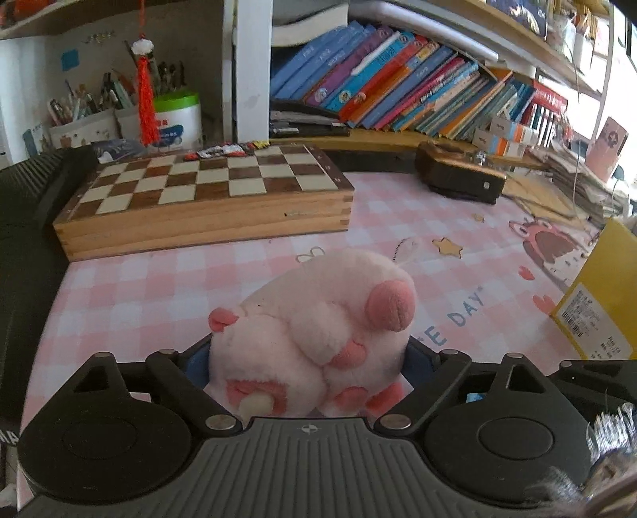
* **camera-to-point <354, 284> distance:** 4.3 inches.
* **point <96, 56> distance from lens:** 14.9 inches.
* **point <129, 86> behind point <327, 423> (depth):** 13.1 inches.
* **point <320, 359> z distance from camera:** 4.1 inches.
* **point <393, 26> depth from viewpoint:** 13.9 inches.
